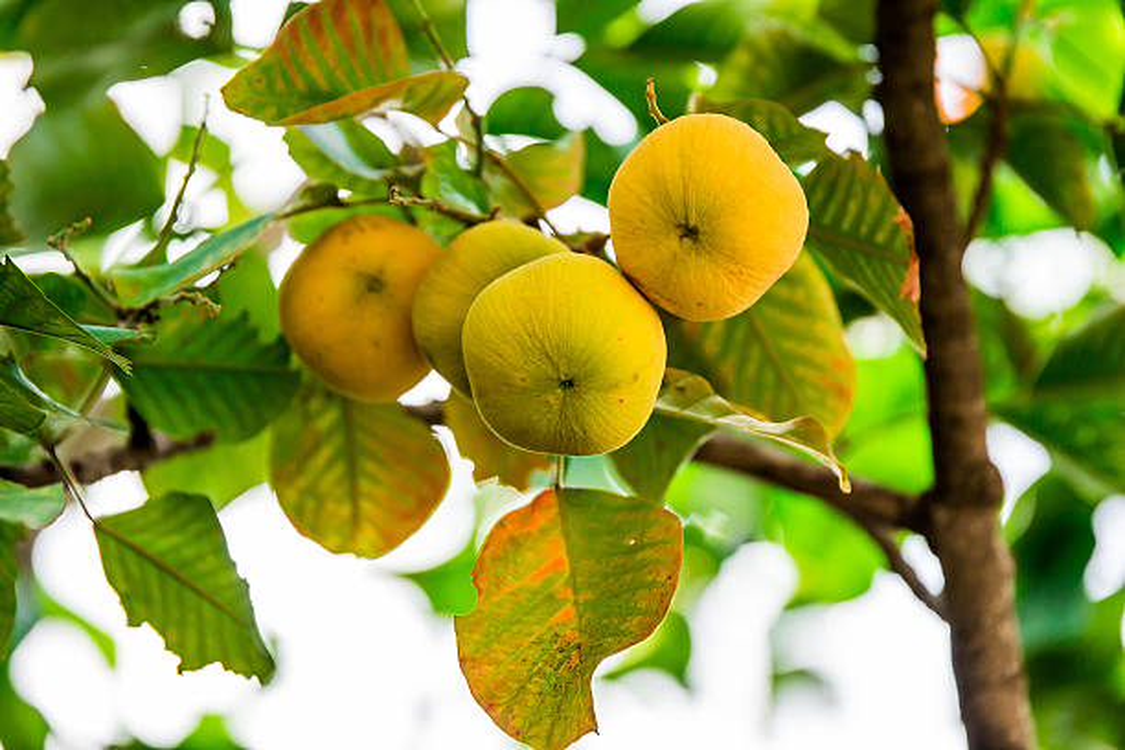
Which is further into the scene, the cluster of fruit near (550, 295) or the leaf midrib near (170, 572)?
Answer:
the leaf midrib
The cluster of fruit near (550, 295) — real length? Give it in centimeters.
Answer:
19.0 cm
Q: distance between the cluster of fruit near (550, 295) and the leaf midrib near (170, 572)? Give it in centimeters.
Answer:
23.3 cm
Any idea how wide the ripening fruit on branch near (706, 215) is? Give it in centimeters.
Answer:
7.4 cm
